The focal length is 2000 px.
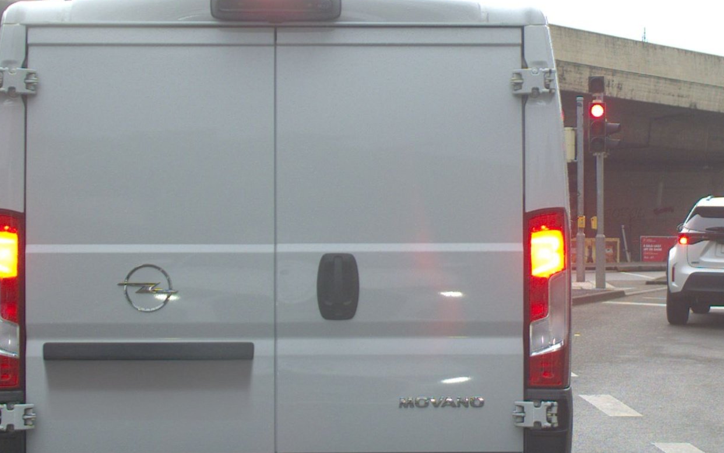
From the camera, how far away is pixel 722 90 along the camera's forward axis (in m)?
60.6

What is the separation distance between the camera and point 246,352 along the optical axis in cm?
672

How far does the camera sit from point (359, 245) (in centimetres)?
669

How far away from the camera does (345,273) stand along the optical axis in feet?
22.0

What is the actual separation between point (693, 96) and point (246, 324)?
177 ft

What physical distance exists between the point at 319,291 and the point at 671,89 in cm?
5233

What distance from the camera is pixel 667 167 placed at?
7196cm

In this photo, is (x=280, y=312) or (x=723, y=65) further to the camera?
(x=723, y=65)

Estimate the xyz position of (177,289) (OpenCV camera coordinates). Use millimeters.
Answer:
(-616, 209, 6678)

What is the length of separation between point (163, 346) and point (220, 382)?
0.74 ft

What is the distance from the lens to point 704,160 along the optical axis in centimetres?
7216

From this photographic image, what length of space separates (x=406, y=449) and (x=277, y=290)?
2.24ft

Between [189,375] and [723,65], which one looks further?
[723,65]

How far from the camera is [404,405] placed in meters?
6.69

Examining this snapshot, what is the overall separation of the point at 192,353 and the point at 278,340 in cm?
29

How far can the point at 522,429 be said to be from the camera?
6.69 metres

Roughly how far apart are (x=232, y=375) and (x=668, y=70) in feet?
173

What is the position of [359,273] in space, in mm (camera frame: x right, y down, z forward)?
(-6, 156, 6705)

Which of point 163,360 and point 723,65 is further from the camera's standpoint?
point 723,65

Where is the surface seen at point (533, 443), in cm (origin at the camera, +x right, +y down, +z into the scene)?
(57, 72, 667)

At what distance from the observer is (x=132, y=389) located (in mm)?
6684
